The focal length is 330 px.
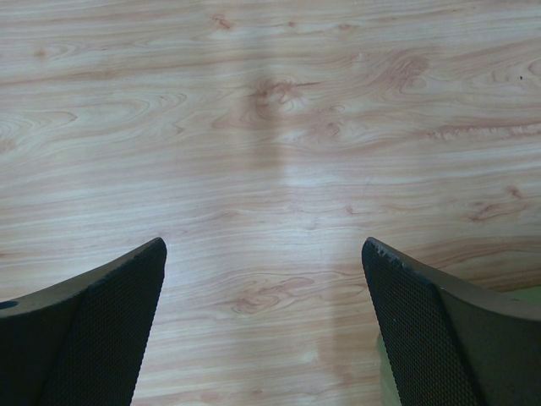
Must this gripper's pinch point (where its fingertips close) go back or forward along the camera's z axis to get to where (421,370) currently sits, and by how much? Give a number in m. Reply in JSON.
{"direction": "back", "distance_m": 0.055}

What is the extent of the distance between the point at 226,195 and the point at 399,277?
204mm

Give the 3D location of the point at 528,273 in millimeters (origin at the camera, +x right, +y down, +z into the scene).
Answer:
(267, 73, 329)

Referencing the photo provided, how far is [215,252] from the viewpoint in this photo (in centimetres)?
30.5

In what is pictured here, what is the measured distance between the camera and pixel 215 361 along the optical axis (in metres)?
0.328

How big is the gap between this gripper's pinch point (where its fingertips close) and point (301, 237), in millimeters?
162

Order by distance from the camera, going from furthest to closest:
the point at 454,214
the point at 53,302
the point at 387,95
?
1. the point at 454,214
2. the point at 387,95
3. the point at 53,302

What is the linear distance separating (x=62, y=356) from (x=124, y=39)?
0.262m

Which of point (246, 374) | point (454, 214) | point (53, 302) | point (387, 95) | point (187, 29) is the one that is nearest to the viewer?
point (53, 302)

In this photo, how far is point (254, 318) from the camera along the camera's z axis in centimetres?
32.1

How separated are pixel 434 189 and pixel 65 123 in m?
0.333

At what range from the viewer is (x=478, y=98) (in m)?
0.290

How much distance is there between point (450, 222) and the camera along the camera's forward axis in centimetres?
31.3

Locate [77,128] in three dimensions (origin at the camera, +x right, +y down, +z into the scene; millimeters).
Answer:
(-161, -62, 275)

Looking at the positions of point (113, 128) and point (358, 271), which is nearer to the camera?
point (113, 128)

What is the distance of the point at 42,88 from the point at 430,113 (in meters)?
0.333

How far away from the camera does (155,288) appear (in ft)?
0.435

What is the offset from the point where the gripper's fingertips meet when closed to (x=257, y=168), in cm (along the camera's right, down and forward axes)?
(-0.7, -4.9, 14.2)

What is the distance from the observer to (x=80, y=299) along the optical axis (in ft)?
0.267

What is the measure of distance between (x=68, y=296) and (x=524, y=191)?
37.8cm

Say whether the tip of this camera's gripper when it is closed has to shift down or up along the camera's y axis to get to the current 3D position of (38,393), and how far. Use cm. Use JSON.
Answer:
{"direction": "down", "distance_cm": 2.1}

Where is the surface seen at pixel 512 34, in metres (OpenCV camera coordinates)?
(0.213, -0.145, 0.281)

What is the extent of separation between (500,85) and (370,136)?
0.125 meters

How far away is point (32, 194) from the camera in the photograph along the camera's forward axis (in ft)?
0.930

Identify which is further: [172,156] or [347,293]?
[347,293]

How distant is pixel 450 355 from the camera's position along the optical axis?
7.9cm

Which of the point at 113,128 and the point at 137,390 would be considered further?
the point at 137,390
